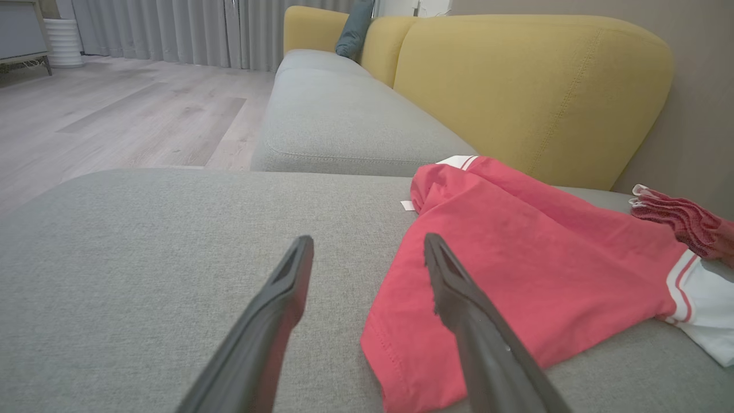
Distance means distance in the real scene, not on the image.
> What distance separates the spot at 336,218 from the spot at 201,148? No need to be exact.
126 centimetres
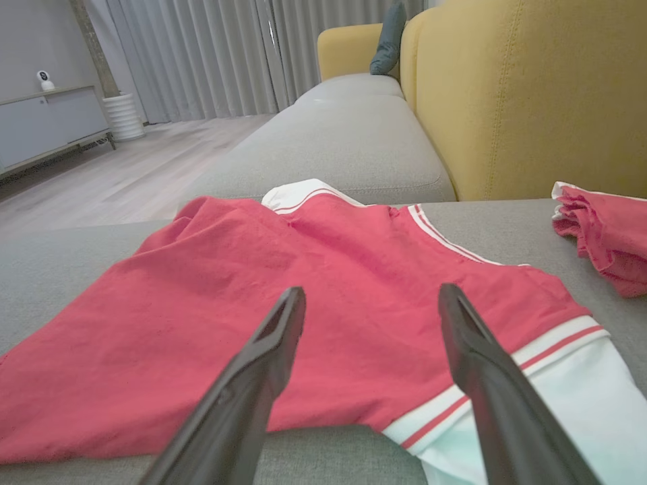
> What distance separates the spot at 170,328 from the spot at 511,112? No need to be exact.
51 centimetres
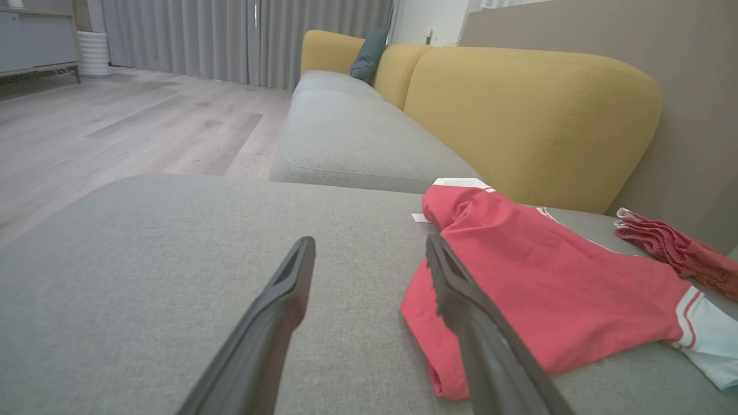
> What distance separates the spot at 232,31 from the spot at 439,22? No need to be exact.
240 centimetres
